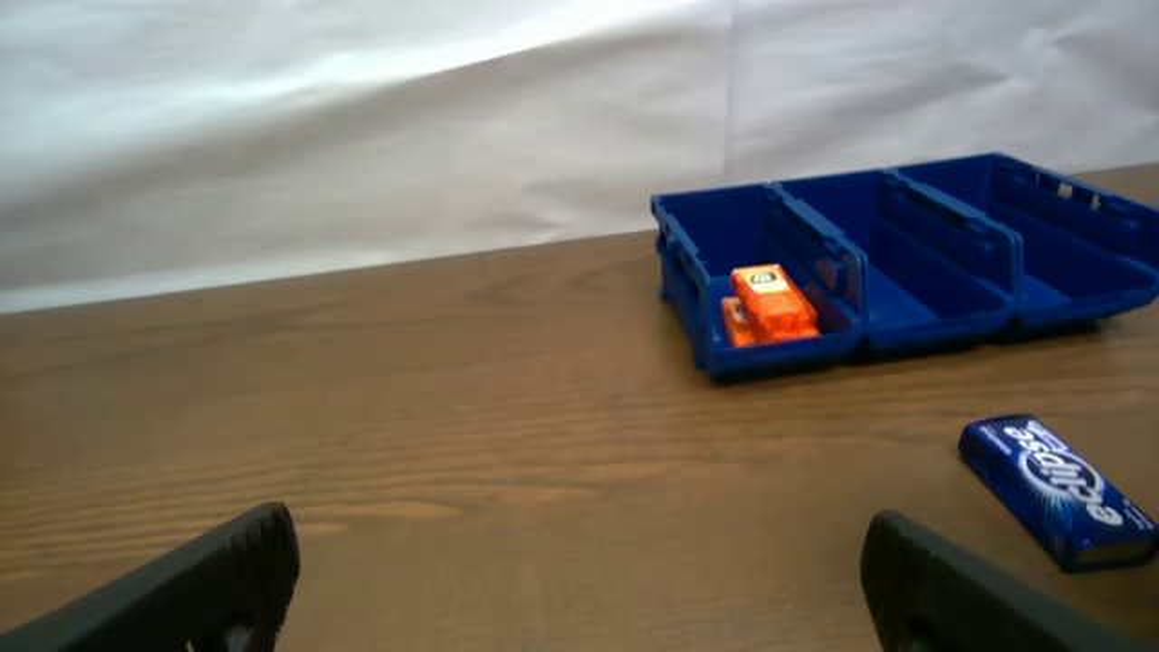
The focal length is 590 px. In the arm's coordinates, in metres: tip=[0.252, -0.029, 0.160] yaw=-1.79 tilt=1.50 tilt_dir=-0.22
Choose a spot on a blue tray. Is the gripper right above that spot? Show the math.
Blue tray: pixel (696, 288)
Where the gripper would land: below the picture
Error right in the picture ≈ 0.059 m
Error up in the picture ≈ 0.285 m
Picture right, in the arm's axes = (cos(yaw), sin(yaw)) = (cos(-1.79), sin(-1.79)) = (-0.217, -0.976)
Picture up, in the arm's axes = (-sin(yaw), cos(yaw)) = (0.976, -0.217)
Move = error right × picture right + error up × picture up = 0.059 × (-0.217, -0.976) + 0.285 × (0.976, -0.217) = (0.265, -0.119) m
Goal = tip + move = (0.252, -0.029) + (0.265, -0.119) = (0.517, -0.148) m
Distance to move = √(0.265² + (-0.119)²) = 0.290 m
Lined up (within 0.02 m)? 0.290 ≥ 0.02, so no
